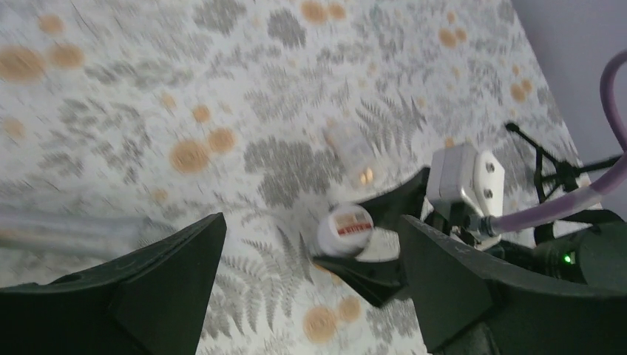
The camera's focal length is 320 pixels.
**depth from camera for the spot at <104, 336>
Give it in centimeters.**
approx. 6.5 centimeters

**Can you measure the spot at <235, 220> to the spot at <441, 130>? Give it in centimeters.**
approx. 35.5 centimeters

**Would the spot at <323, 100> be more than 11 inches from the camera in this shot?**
yes

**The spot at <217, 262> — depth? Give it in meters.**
approx. 0.137 meters

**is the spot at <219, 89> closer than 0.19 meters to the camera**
no

